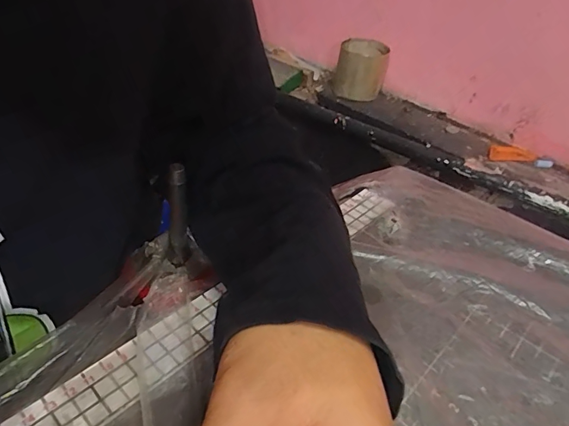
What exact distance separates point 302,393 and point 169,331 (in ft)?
0.407

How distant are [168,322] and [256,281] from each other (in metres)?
0.094

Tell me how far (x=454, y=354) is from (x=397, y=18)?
2.425 ft

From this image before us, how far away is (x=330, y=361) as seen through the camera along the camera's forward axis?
147 millimetres

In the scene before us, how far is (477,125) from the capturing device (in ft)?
2.587

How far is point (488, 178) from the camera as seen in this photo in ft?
2.211

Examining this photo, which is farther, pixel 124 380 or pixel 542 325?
pixel 542 325

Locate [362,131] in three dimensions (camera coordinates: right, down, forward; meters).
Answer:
(0.137, -0.144, 0.780)

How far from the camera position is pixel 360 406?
0.140m

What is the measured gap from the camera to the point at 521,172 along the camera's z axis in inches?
26.52

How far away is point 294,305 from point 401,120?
2.234ft

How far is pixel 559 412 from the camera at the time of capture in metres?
0.229

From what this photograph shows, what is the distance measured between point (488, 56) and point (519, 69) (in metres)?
0.059

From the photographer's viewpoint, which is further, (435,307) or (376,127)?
(376,127)

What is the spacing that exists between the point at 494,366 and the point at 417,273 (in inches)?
2.86

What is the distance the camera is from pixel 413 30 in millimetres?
819

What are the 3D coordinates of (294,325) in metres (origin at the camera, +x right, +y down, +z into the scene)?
(0.003, 0.040, 0.152)

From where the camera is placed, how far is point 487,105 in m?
0.770

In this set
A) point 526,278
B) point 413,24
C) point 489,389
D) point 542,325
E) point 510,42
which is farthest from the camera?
point 413,24

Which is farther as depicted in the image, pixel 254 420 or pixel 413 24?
pixel 413 24

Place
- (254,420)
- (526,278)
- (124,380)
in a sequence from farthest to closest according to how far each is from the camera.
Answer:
1. (526,278)
2. (124,380)
3. (254,420)

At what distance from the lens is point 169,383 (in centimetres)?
20.0

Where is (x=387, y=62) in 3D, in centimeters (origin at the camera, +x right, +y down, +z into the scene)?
(20.0, -29.4, 86.4)
